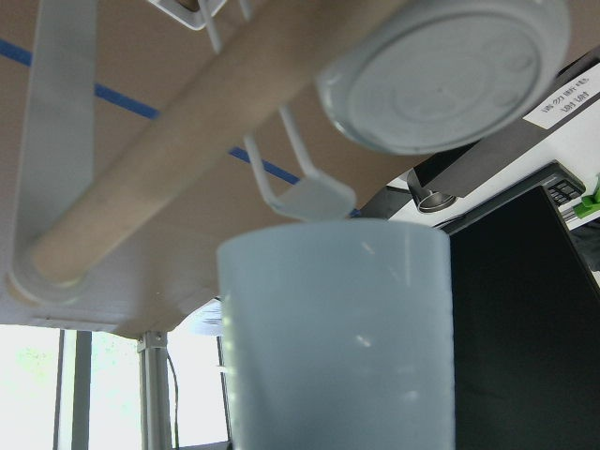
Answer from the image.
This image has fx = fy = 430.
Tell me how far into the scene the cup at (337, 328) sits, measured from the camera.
Approximately 0.096 meters.
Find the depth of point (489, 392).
It's 0.425 meters away.
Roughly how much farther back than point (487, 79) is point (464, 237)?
0.387 meters more distance.
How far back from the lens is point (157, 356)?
I'd estimate 0.620 meters.
